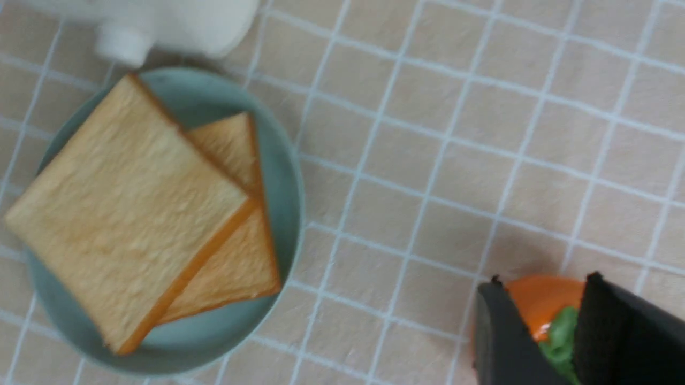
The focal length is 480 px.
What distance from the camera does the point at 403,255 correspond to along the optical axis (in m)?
0.33

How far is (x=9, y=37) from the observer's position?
1.272 feet

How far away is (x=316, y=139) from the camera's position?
344 mm

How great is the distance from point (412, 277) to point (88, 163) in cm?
22.3

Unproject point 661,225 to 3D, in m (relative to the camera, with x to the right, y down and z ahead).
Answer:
(0.201, 0.016, 0.317)

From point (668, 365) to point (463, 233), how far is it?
25.5 cm

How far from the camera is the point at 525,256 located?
32.5cm

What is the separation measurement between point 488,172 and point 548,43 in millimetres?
96

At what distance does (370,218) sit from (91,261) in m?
0.18

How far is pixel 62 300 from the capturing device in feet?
1.07

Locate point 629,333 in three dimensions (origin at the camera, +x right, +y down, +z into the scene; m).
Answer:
(0.048, 0.023, 0.085)

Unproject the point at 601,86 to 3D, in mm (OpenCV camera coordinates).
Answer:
(166, -77, 326)

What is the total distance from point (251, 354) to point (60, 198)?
159 millimetres

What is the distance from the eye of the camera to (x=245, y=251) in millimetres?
311

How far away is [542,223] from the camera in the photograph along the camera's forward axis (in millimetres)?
325

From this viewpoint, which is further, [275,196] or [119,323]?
[275,196]

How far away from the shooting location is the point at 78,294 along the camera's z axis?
30.0 centimetres

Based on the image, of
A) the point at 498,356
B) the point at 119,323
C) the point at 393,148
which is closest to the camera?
the point at 498,356

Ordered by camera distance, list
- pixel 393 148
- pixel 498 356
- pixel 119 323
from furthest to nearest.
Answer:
pixel 393 148 > pixel 119 323 > pixel 498 356

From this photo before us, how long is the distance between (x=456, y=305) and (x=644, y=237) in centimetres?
12.9

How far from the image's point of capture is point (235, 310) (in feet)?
1.08

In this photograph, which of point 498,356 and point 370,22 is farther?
point 370,22

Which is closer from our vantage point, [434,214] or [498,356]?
[498,356]
